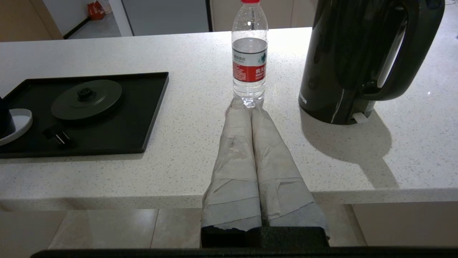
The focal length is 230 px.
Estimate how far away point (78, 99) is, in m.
0.46
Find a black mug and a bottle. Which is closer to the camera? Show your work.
Black mug: at (371, 39), depth ~ 29.9 cm
Bottle: at (250, 28), depth ~ 35.6 cm
Depths: 29.9 < 35.6
Closer to the camera: black mug
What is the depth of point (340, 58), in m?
0.33
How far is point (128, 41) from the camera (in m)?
0.70
